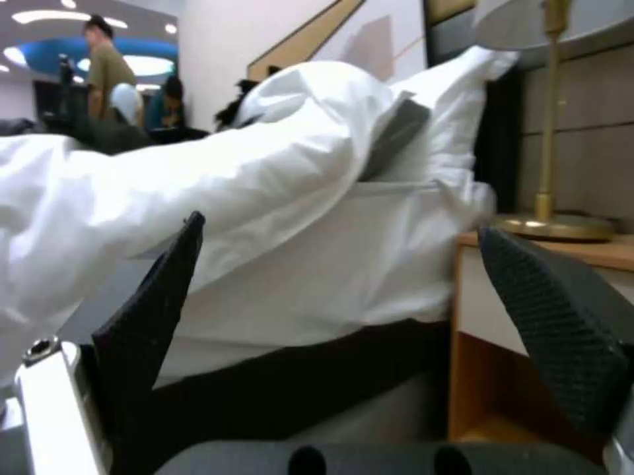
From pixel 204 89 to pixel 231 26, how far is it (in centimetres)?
70.2

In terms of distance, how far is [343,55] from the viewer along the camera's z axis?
122.7cm

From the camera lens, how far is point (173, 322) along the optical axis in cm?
10.1

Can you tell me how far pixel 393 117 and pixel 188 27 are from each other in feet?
10.385

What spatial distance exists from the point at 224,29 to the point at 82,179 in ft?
7.857

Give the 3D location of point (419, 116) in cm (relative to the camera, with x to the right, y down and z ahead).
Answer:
(23.7, -21.3, 74.3)

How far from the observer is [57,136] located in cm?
36.7

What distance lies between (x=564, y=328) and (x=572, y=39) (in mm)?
844

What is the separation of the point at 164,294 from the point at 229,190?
31.1 cm

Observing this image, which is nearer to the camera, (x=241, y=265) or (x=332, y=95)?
(x=241, y=265)

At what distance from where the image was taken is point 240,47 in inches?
85.77

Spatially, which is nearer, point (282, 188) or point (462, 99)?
point (282, 188)

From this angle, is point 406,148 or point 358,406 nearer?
point 358,406

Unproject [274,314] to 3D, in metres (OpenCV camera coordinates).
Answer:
(-0.061, 0.081, 0.455)

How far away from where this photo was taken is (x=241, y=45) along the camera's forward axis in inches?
85.05

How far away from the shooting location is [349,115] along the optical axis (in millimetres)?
562

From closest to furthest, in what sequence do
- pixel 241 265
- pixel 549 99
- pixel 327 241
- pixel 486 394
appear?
pixel 241 265, pixel 327 241, pixel 549 99, pixel 486 394

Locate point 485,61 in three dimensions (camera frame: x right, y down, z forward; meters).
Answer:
(0.418, -0.330, 0.787)

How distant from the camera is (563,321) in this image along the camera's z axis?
0.081 m

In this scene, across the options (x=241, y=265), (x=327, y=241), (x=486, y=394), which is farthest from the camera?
(x=486, y=394)

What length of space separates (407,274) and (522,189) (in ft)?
1.380

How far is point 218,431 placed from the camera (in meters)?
0.460

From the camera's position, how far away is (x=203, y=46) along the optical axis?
111.21 inches
